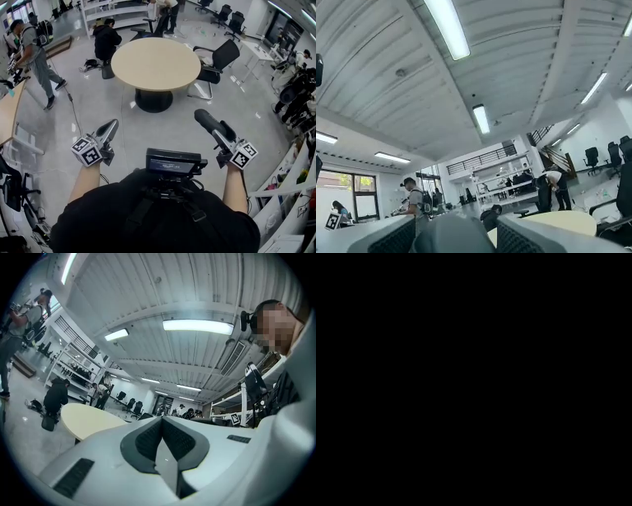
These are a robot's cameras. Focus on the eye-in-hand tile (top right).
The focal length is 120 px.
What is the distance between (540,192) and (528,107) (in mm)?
2476

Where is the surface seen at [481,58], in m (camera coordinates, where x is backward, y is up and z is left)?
(-1.796, 0.989, -0.131)

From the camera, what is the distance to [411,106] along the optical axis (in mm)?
2066

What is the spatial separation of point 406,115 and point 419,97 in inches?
20.40

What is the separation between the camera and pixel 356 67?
1121mm

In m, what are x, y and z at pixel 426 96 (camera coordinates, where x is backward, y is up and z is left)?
(-2.034, 0.525, 0.783)

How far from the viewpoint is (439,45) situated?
1.435 meters

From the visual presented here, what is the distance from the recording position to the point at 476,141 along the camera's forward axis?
438.4cm

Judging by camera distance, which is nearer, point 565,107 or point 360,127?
point 360,127

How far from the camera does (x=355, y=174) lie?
2732mm

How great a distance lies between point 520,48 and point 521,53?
0.085 metres

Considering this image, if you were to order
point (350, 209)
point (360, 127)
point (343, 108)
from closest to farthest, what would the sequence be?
point (343, 108) → point (360, 127) → point (350, 209)

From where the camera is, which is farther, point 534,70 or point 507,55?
point 534,70

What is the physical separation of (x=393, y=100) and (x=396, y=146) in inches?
53.61

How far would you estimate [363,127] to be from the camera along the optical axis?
74.19 inches

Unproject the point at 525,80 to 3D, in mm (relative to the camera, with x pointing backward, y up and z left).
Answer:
(-2451, 929, -1019)

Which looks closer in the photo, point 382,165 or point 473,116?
point 473,116

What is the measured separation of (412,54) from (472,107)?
1228 mm

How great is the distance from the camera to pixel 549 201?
158.8 cm

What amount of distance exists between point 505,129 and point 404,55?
3.624 metres

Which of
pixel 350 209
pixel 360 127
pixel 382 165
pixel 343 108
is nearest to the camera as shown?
pixel 343 108

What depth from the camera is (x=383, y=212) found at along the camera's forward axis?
111.82 inches

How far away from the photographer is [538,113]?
142.17 inches
